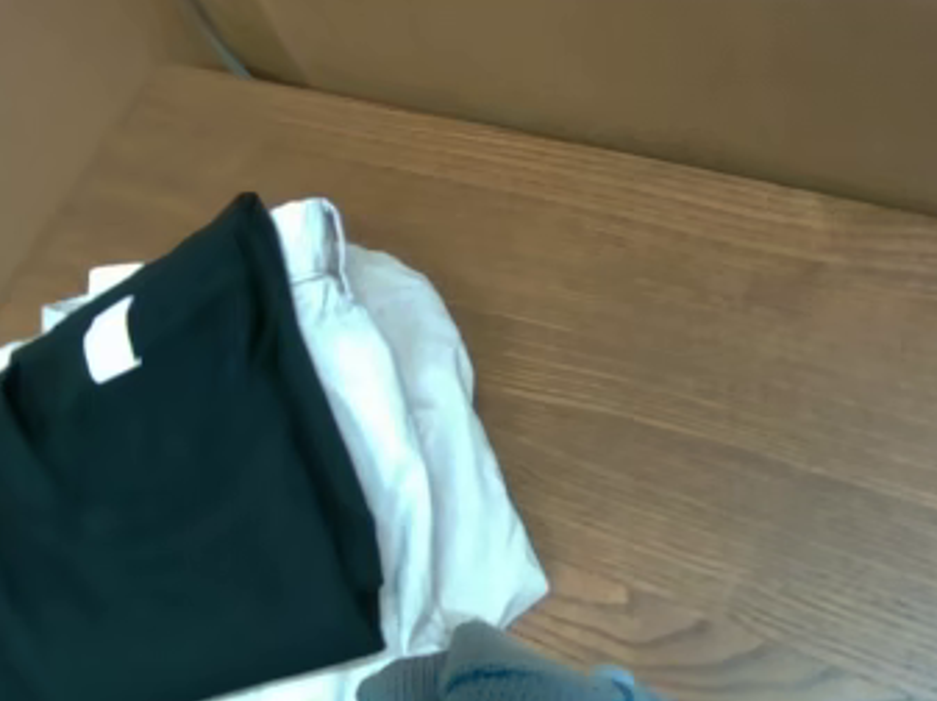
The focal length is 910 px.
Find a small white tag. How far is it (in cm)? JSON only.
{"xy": [112, 360], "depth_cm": 40.6}
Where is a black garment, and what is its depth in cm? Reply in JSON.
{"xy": [173, 563], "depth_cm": 38.2}
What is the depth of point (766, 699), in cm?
41.5
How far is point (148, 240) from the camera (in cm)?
61.4
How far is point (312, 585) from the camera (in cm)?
36.5
